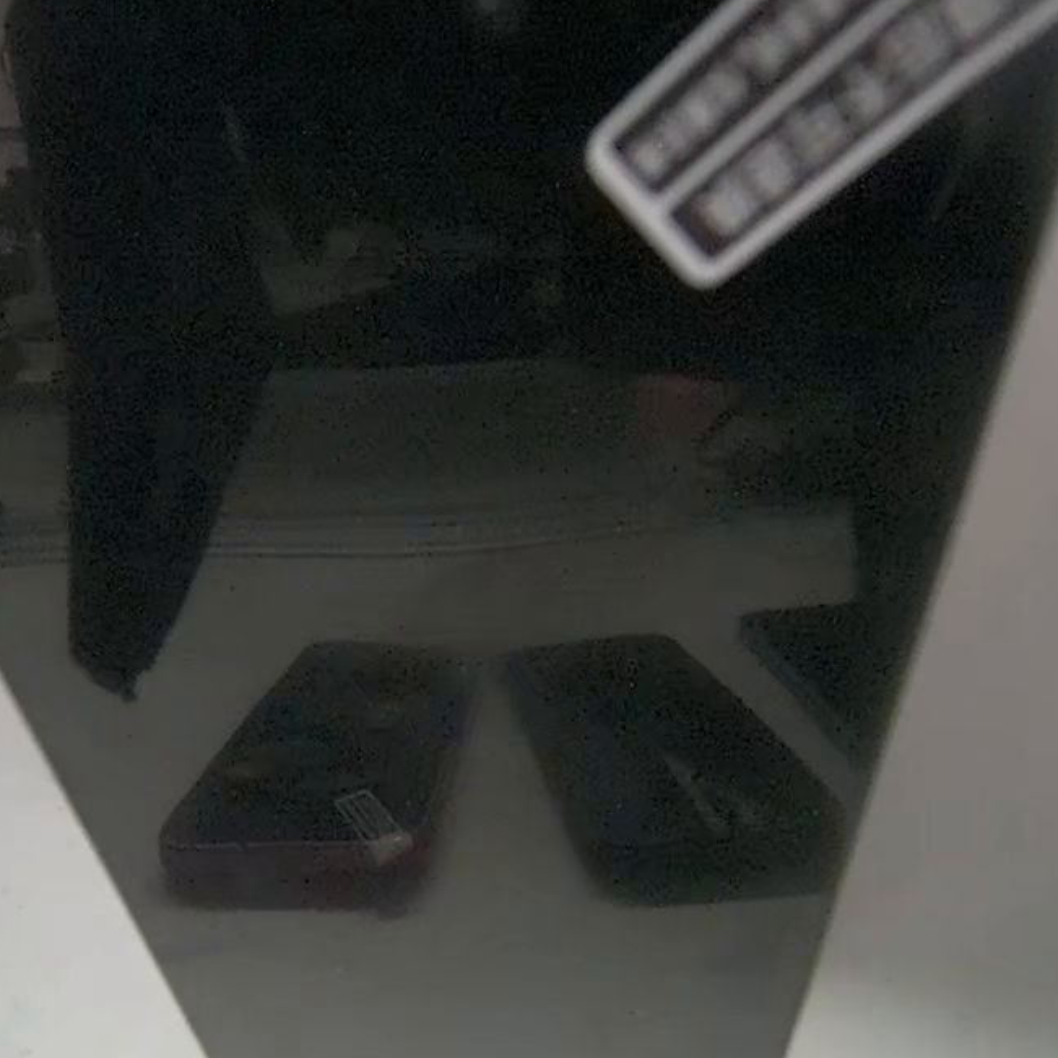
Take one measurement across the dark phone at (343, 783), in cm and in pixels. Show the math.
Real size ≈ 2.0 cm
Edges: (219, 753), (440, 807)
Size in the image = √((440 - 219)² + (807 - 753)²) = 228 px
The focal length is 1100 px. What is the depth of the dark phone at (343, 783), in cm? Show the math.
Depth = focal length · real size / size in the image = 1100 · 2.0 / 228 = 9.6 cm
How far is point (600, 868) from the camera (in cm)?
10.1
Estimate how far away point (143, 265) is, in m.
0.06
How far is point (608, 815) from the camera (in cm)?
9.4
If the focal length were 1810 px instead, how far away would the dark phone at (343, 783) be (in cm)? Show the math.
Depth = focal length · real size / size in the image = 1810 · 2.0 / 228 = 15.9 cm
